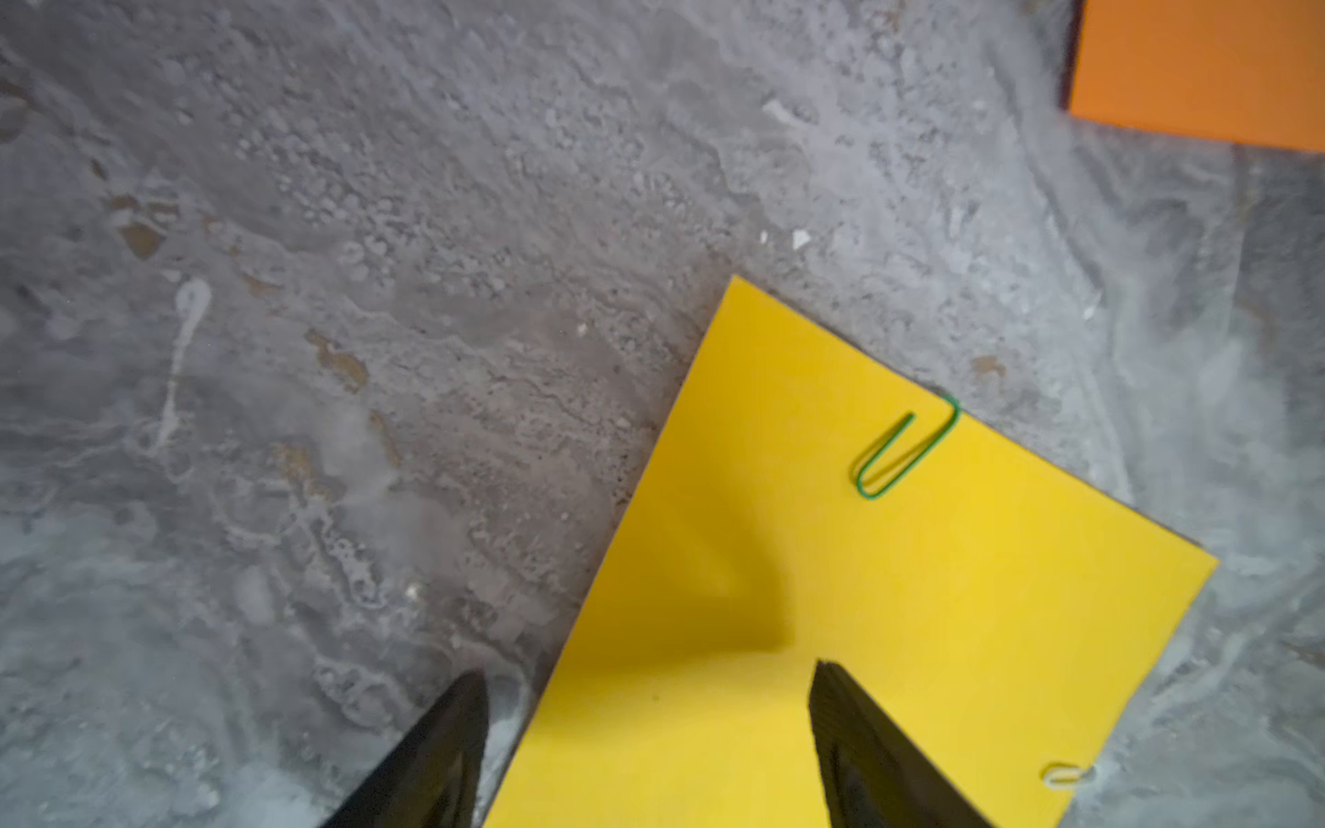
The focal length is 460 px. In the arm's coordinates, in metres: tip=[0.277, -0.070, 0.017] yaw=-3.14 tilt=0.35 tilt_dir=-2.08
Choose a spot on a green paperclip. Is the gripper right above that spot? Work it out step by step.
Green paperclip: at (871, 495)
Spot straight below the gripper: (647, 672)
Error right in the image: about 0.049 m
Error up in the image: about 0.034 m
Image right, in the arm's axes = (cos(yaw), sin(yaw)) = (cos(-3.14), sin(-3.14)) = (-1.000, -0.002)
Image up, in the arm's axes = (-sin(yaw), cos(yaw)) = (0.002, -1.000)
Move = error right * image right + error up * image up = 0.049 * (-1.000, -0.002) + 0.034 * (0.002, -1.000) = (-0.049, -0.034) m
Target = tip + move = (0.277, -0.070) + (-0.049, -0.034) = (0.228, -0.104) m
Distance to move = sqrt((-0.049)^2 + (-0.034)^2) = 0.060 m
Lined up (within 0.02 m)? 0.060 >= 0.02, so no
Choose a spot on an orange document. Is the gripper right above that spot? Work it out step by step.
Orange document: at (1189, 67)
Spot straight below the gripper: (647, 672)
Error right in the image: about 0.110 m
Error up in the image: about 0.116 m
Image right, in the arm's axes = (cos(yaw), sin(yaw)) = (cos(-3.14), sin(-3.14)) = (-1.000, -0.002)
Image up, in the arm's axes = (-sin(yaw), cos(yaw)) = (0.002, -1.000)
Move = error right * image right + error up * image up = 0.110 * (-1.000, -0.002) + 0.116 * (0.002, -1.000) = (-0.110, -0.116) m
Target = tip + move = (0.277, -0.070) + (-0.110, -0.116) = (0.167, -0.186) m
Distance to move = sqrt((-0.110)^2 + (-0.116)^2) = 0.160 m
Lined up (within 0.02 m)? 0.160 >= 0.02, so no
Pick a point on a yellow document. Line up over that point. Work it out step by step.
Yellow document: at (996, 596)
Spot straight below the gripper: (647, 672)
Error right in the image: about 0.083 m
Error up in the image: about 0.009 m
Image right, in the arm's axes = (cos(yaw), sin(yaw)) = (cos(-3.14), sin(-3.14)) = (-1.000, -0.002)
Image up, in the arm's axes = (-sin(yaw), cos(yaw)) = (0.002, -1.000)
Move = error right * image right + error up * image up = 0.083 * (-1.000, -0.002) + 0.009 * (0.002, -1.000) = (-0.083, -0.009) m
Target = tip + move = (0.277, -0.070) + (-0.083, -0.009) = (0.194, -0.079) m
Distance to move = sqrt((-0.083)^2 + (-0.009)^2) = 0.083 m
Lined up to begin with (within 0.02 m)? 0.083 >= 0.02, so no
